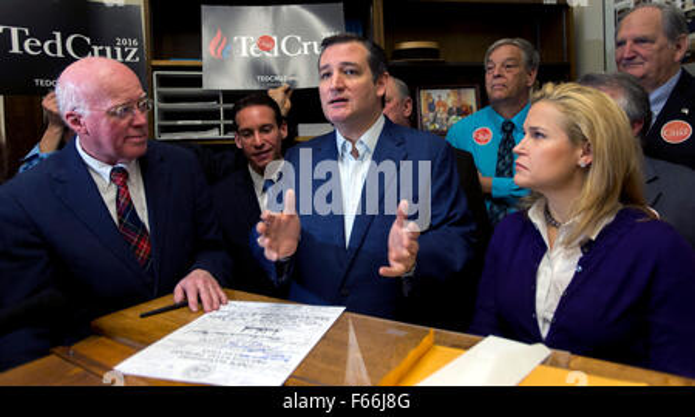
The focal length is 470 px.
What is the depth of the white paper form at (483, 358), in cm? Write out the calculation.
Opposite edges: (416, 385), (550, 350)
Physical size ~ 21.5 cm
Size in the image = sqrt((550 - 416)**2 + (385 - 350)**2) = 138 px
Depth = focal length * physical size / size in the image = 470 * 21.5 / 138 = 73.2 cm
